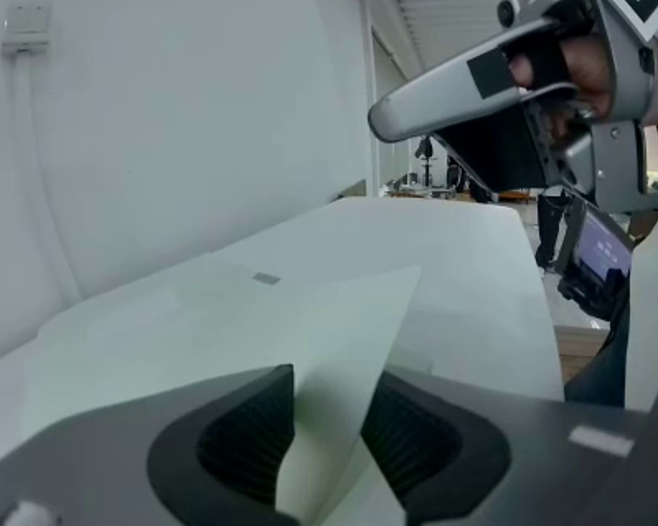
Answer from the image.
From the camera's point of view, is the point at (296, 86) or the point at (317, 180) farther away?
The point at (317, 180).

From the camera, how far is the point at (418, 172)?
172.2 inches.

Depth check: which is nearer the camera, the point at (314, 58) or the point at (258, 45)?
The point at (258, 45).

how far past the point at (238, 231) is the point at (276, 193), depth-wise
5.6 inches.

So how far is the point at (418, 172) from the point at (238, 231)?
176.6 inches.

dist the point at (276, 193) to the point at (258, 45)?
19.8 inches.

